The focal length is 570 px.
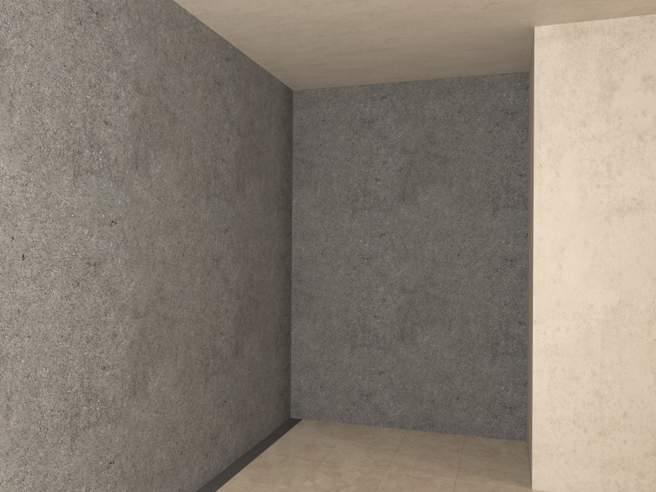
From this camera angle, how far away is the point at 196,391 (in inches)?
119

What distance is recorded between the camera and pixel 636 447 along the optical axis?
2912mm

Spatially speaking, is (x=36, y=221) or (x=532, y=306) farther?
(x=532, y=306)

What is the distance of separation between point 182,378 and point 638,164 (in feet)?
8.44

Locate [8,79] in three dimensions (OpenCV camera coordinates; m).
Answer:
(-1.05, -0.54, 1.86)

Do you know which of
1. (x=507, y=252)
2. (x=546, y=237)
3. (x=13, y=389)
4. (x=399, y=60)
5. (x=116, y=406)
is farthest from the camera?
(x=507, y=252)

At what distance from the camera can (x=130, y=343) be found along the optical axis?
247cm

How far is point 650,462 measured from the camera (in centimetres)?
289

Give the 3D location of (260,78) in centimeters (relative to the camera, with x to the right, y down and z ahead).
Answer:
(-45, -111, 377)

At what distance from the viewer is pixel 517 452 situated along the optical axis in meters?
3.62

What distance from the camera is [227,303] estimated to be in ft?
11.0

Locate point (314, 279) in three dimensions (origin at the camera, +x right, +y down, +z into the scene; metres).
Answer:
(-0.10, 0.25, 4.28)

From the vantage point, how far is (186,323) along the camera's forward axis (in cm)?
290

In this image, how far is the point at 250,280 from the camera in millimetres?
3632

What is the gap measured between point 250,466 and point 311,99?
2607mm

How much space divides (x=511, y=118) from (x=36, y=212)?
305 centimetres

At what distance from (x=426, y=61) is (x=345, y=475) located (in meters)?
2.58

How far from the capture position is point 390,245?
13.5ft

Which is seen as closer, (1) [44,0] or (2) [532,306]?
(1) [44,0]

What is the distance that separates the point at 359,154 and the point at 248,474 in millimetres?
2293

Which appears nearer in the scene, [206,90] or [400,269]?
[206,90]

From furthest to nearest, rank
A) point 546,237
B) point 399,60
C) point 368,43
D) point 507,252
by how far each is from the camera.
point 507,252
point 399,60
point 368,43
point 546,237

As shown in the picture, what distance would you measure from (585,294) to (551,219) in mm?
430
